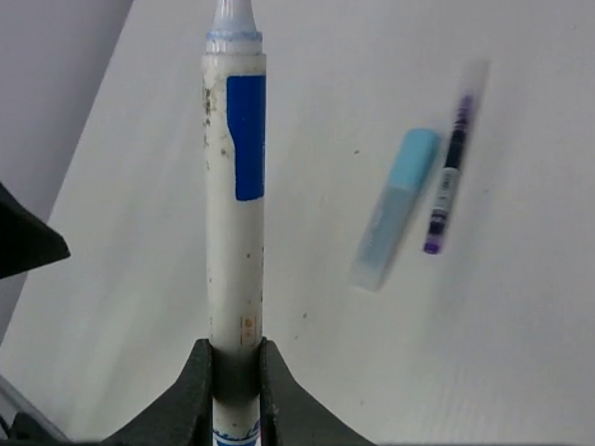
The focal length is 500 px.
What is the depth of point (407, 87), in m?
0.379
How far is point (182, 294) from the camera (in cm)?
49.1
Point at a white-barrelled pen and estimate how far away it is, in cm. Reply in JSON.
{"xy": [235, 65], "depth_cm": 10.3}
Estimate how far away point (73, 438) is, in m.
0.549
